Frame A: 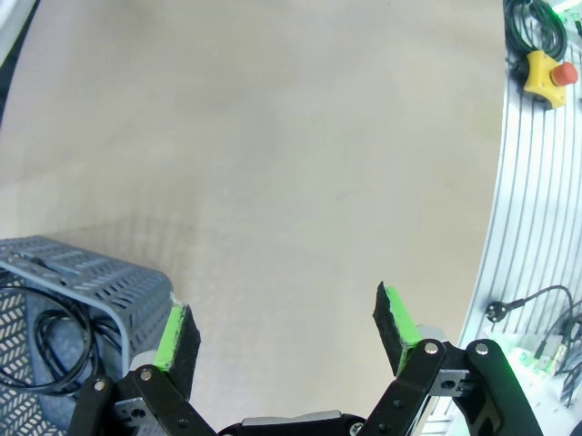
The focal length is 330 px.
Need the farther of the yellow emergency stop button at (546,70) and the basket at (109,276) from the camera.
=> yellow emergency stop button
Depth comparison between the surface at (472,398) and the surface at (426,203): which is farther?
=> surface at (426,203)
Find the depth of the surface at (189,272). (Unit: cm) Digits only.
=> 31.1
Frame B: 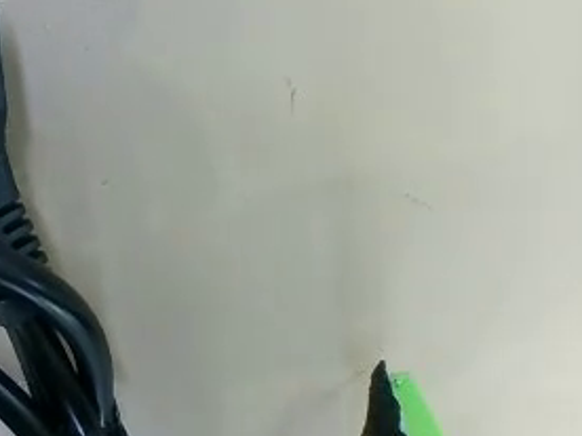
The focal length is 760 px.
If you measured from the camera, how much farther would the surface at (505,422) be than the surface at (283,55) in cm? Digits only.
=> 4.6
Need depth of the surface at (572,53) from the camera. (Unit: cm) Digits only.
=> 15.6
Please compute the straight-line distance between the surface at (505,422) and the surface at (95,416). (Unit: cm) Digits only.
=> 10.4
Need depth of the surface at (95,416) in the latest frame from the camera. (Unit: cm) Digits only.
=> 13.2
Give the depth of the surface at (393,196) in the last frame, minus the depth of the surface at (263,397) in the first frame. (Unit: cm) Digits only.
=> -17.3
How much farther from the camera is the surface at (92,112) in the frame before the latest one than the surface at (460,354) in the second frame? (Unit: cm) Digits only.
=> 12.2
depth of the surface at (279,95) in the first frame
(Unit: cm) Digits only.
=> 29.6
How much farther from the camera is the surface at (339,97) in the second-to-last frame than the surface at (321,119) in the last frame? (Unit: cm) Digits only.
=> 15.4
